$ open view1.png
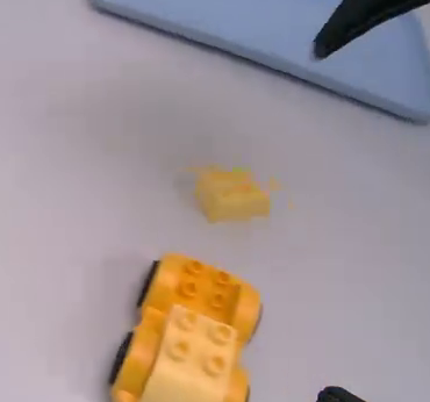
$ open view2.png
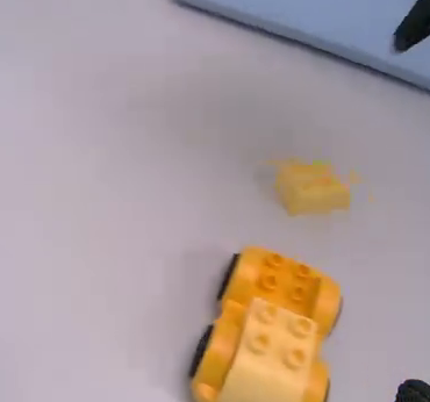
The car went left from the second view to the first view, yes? Yes.
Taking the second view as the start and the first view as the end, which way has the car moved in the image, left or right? Left.
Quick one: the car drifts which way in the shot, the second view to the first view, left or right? Left.
